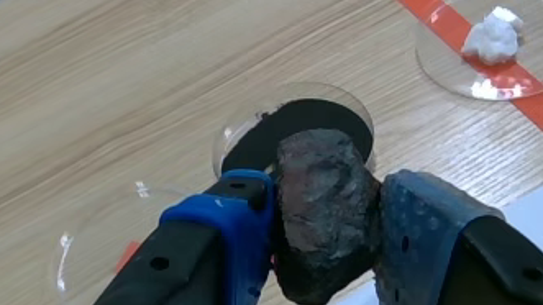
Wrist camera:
<question>How wide do my fingers need to spread to hold the dark mineral?</question>
<answer>approximately 2.1 cm</answer>
<question>depth of the dark mineral</question>
<answer>approximately 12.1 cm</answer>
<question>What's the biggest dimension of the dark mineral?</question>
<answer>approximately 3.5 cm</answer>
